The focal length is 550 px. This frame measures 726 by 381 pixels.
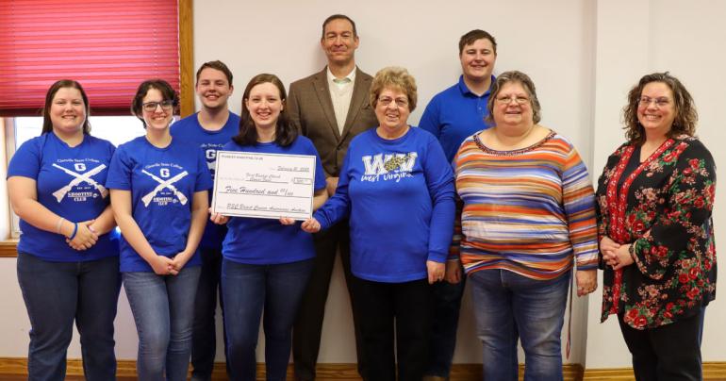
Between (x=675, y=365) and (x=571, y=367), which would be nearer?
(x=675, y=365)

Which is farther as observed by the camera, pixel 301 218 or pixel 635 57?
pixel 635 57

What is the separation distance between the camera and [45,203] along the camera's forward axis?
220 cm

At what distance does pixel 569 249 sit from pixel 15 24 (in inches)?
123

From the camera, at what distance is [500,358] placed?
2.17 metres

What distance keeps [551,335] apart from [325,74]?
5.36 feet

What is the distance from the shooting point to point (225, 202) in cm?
225

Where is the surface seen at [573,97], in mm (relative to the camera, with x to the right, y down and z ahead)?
(1146, -505, 3008)

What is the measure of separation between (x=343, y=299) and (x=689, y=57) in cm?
230

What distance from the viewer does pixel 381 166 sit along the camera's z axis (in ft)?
7.18

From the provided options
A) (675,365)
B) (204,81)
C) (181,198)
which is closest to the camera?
(675,365)

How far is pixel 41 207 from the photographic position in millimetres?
2168

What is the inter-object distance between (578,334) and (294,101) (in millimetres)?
2022

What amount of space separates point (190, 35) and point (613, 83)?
226 centimetres

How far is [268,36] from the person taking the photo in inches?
119

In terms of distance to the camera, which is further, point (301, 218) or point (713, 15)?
point (713, 15)

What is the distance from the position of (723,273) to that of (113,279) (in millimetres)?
3178

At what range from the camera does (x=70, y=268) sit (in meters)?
2.23

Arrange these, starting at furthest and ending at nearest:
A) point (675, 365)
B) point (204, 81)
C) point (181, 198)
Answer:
point (204, 81), point (181, 198), point (675, 365)

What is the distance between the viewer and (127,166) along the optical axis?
85.3 inches

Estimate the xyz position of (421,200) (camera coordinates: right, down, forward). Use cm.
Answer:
(23, 4, 216)

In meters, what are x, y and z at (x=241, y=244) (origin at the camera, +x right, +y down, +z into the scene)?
(-0.49, 0.22, 2.26)

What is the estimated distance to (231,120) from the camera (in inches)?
107
